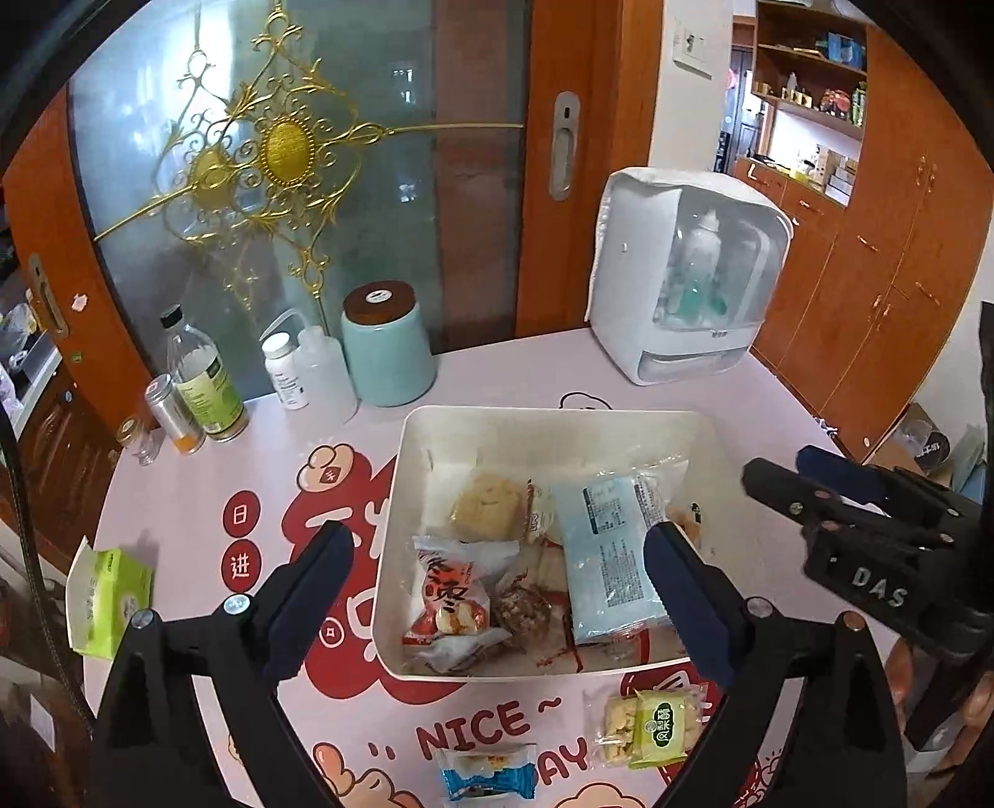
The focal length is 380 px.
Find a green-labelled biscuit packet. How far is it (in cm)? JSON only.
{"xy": [653, 725], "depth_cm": 20.3}
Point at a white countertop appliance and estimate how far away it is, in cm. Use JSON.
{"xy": [690, 280], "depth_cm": 42.0}
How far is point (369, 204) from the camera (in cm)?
40.7
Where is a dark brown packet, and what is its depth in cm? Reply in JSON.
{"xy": [522, 613], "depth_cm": 28.3}
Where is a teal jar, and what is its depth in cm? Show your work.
Location: (386, 348)
Endpoints: (346, 356), (426, 332)
Span in the image = √((426 − 346)² + (356 − 332)²) = 84 px
Physical span ≈ 10.0 cm
Depth = focal length × physical span / span in the image = 380 × 10.0 / 84 = 45.2 cm
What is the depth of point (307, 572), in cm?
8.2
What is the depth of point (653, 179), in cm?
33.0
